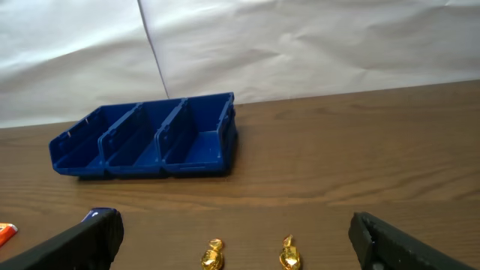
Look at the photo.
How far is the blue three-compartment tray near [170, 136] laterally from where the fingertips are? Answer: left 4.6 inches
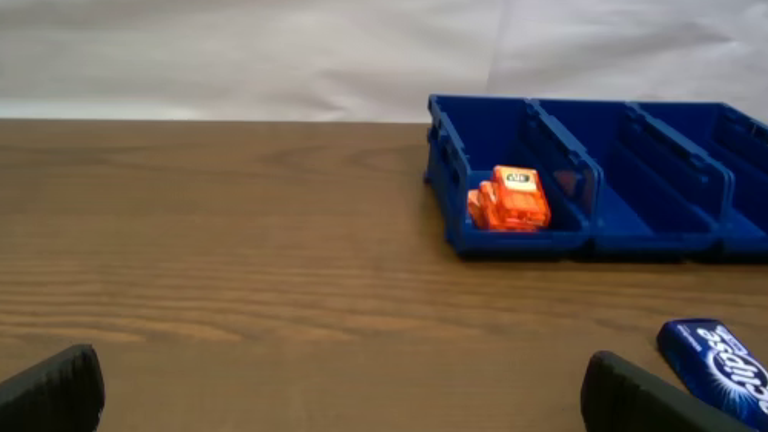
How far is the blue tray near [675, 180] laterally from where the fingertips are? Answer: right 10.5 inches
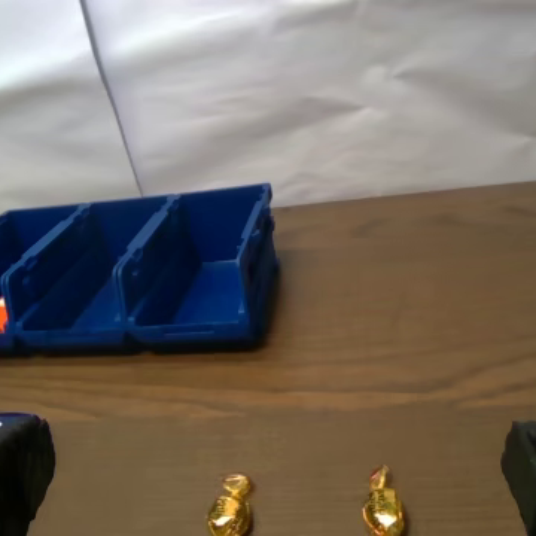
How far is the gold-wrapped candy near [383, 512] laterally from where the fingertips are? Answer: right 1.9 inches
